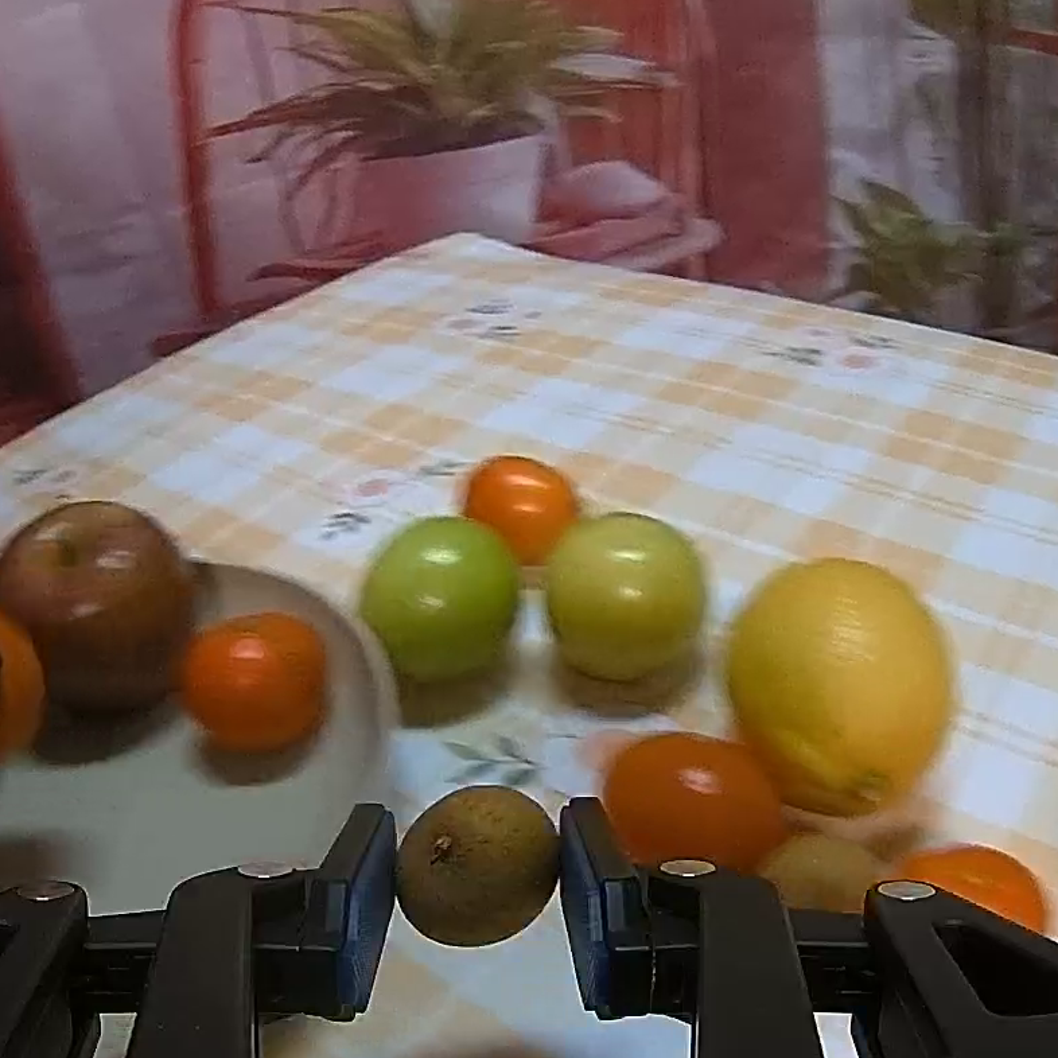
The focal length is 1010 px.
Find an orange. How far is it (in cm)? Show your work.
Position in the image: (256, 672)
Edges: (180, 683), (324, 679)
Size in the image = sqrt((324 - 180)^2 + (683 - 679)^2) = 144 px
True size: about 3.8 cm
Distance = focal length * true size / size in the image = 1010 * 3.8 / 144 = 26.7 cm
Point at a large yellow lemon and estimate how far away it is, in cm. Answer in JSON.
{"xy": [840, 679], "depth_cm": 20.3}
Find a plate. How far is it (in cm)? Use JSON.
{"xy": [121, 805], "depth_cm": 25.9}
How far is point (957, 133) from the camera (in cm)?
77.3
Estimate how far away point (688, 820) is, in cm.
20.3
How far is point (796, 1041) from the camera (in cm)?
6.7
